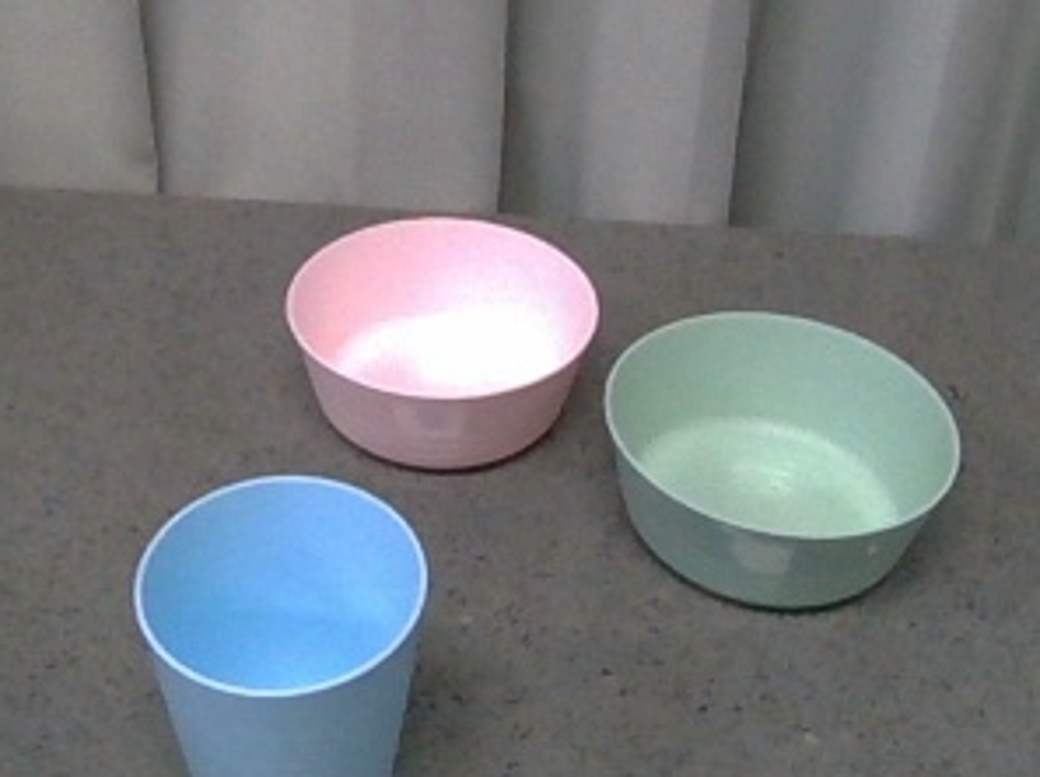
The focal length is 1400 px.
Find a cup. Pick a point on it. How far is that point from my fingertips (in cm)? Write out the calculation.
Where the fingertips would meet: at (489, 522), depth: about 10.0 cm
Cup: at (281, 593), depth: about 41.0 cm
Forward = object depth - fingertip depth = 41.0 - 10.0 = 31.0 cm
Right of the fingertips: about -3.7 cm
Down from the fingertips: about 9.0 cm
Straight-line distance = sqrt(forward^2 + right^2 + down^2) = sqrt(31.0^2 + (-3.7)^2 + 9.0^2) = 32.5 cm
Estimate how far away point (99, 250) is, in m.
0.664
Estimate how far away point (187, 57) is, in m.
0.687
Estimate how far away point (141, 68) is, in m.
0.691
